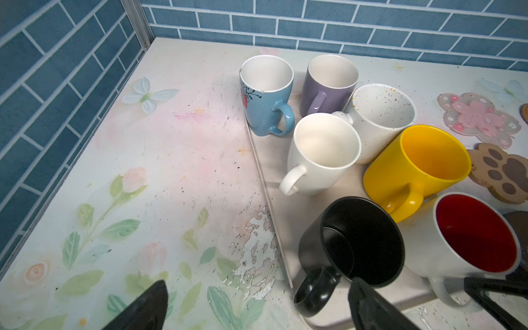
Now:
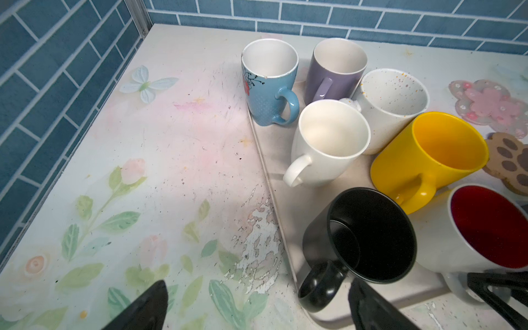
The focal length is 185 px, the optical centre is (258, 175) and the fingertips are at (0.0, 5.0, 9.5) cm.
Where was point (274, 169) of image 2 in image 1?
[271, 178]
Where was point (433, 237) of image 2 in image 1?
[421, 243]
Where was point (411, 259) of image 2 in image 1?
[400, 264]
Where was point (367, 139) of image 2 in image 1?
[358, 151]
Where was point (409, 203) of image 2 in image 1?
[399, 211]
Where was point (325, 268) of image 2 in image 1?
[319, 274]
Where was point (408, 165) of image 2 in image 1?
[397, 175]
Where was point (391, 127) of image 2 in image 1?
[381, 139]
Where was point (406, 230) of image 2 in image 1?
[395, 237]
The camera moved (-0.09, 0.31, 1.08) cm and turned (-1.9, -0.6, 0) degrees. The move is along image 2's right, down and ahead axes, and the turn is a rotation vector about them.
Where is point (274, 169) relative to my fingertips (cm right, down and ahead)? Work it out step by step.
Match in image 1: (271, 178)
Lens distortion: small
With the camera's turn undone = (271, 178) rotated by (1.9, 0.6, 0) degrees = (273, 172)
Parallax in y = 172 - 169 = 3 px, too small to triangulate
Estimated depth: about 30.6 cm
Right of the camera = (x - centre x) * depth / focal length = (274 - 258) * 30.6 / 185 = 2.6 cm
Down from the camera = (y - centre y) * depth / focal length = (169 - 175) * 30.6 / 185 = -1.0 cm
Offset = (right, down, depth) - fingertips = (2.6, -1.0, 30.6) - (0.0, 5.0, 9.5) = (2.6, -6.0, 21.1) cm
Is that point where the fingertips would close? no
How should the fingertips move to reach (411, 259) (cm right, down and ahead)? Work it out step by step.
Match in image 1: (400, 264)
Lens distortion: small
With the camera's turn undone = (400, 264) rotated by (1.9, 0.6, 0) degrees = (401, 257)
Parallax in x = 401 - 411 = -10 px
Pixels from centre = 401 - 258 = 143 px
Depth = (focal length * move right - pixels from centre * move ahead) / parallax = (185 * (-0.09) - 143 * 1.08) / (-10) = (-16.65 - 154.44) / (-10) = -171.09 / (-10) = 17.1 cm
Right of the camera: about 14.3 cm
Down from the camera: about 7.2 cm
Offset = (right, down, depth) - fingertips = (14.3, 7.2, 17.1) - (0.0, 5.0, 9.5) = (14.3, 2.2, 7.6) cm
Is that point where the fingertips would close? no
